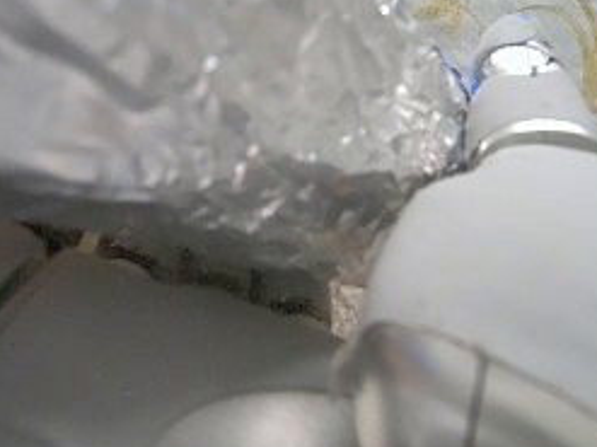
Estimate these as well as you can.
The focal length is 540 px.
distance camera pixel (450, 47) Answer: 543mm
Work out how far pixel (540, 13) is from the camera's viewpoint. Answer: 516mm
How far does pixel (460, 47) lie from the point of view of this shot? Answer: 539mm
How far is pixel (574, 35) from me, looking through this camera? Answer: 504mm
